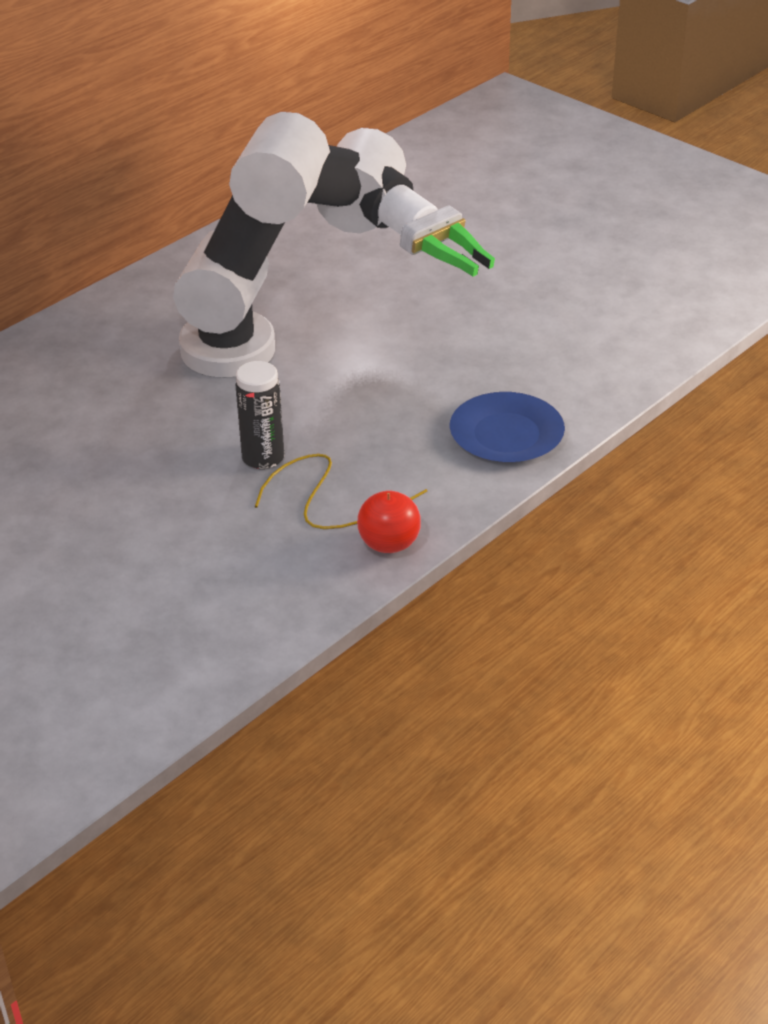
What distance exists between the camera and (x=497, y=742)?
2707 millimetres

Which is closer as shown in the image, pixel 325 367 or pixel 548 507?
pixel 325 367

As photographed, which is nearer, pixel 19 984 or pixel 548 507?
pixel 19 984

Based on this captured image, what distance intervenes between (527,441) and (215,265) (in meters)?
0.514

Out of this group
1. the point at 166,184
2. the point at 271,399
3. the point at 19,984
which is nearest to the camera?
the point at 271,399

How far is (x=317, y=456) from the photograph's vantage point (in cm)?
230.8

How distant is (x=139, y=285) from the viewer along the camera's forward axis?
265.2 cm

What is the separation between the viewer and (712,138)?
4.271 metres

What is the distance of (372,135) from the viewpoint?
2.420 meters

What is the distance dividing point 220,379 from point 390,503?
1.521 feet

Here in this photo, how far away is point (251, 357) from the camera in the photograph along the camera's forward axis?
2.443 metres

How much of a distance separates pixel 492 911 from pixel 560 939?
0.110m

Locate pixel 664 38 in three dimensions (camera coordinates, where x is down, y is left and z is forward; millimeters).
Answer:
(-1221, -723, 4225)

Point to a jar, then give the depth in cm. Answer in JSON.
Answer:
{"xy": [259, 415], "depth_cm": 222.1}

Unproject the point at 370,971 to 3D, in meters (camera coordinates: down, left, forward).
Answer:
(0.666, 0.020, 2.378)

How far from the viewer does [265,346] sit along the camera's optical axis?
2.460m

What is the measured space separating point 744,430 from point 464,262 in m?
1.224

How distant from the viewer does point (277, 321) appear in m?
2.568
